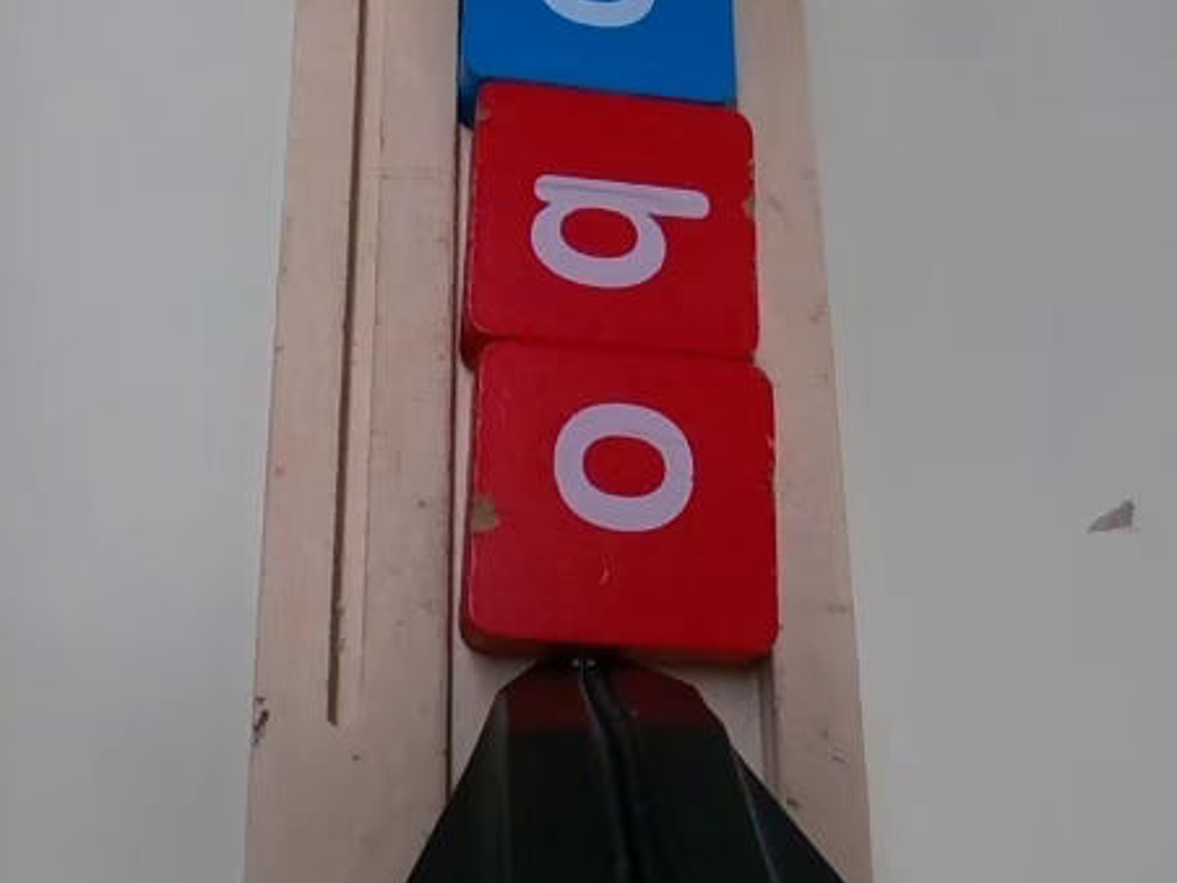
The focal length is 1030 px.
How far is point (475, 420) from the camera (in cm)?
9.6
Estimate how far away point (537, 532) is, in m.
0.09
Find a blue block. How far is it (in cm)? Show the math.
Position in the image: (647, 35)
Edges: (462, 46), (733, 46)
Size in the image = 733 − 462 = 271 px
Real size ≈ 2.9 cm
Distance from the camera = focal length × real size / size in the image = 1030 × 2.9 / 271 = 11.0 cm
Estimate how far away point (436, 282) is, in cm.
10.3
